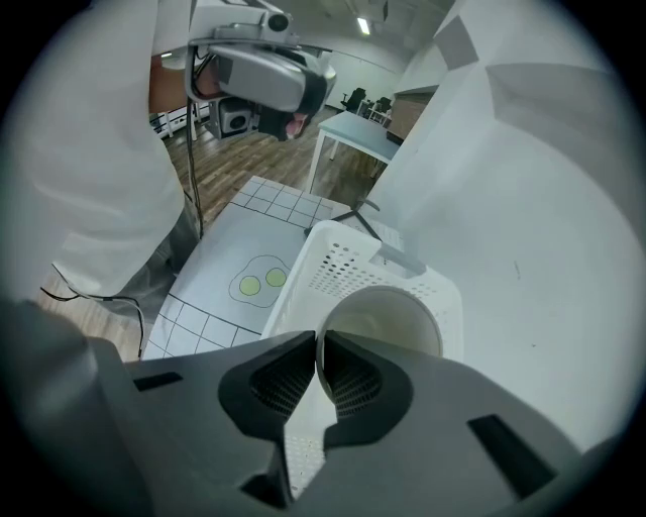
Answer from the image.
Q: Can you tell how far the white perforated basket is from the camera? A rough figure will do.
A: 0.23 m
